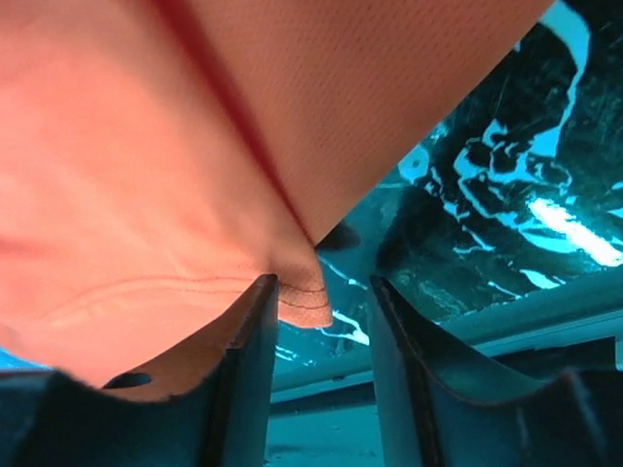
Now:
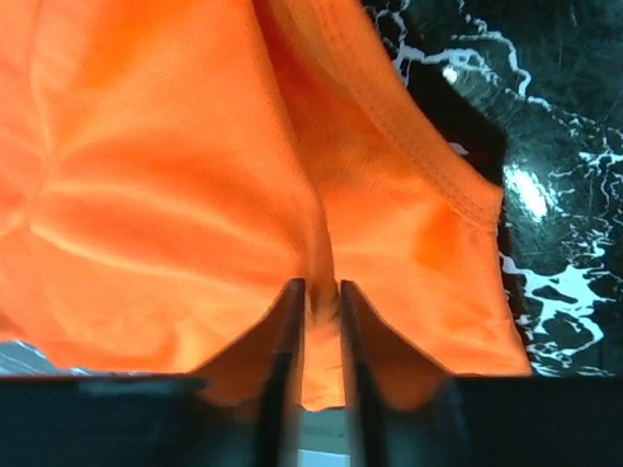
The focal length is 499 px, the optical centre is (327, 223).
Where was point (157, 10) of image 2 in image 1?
out of view
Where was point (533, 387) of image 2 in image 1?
on the gripper
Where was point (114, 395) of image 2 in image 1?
on the gripper
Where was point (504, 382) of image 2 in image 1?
on the gripper
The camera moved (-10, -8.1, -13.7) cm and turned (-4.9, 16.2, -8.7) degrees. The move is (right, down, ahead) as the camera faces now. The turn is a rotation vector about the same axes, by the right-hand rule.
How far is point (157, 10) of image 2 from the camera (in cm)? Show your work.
Same point in image 1: out of view, so can't triangulate
Estimated depth ≈ 13.6 cm
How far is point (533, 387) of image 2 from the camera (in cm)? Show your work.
Same point in image 1: it moves with the camera, so can't triangulate
Estimated depth ≈ 3.4 cm
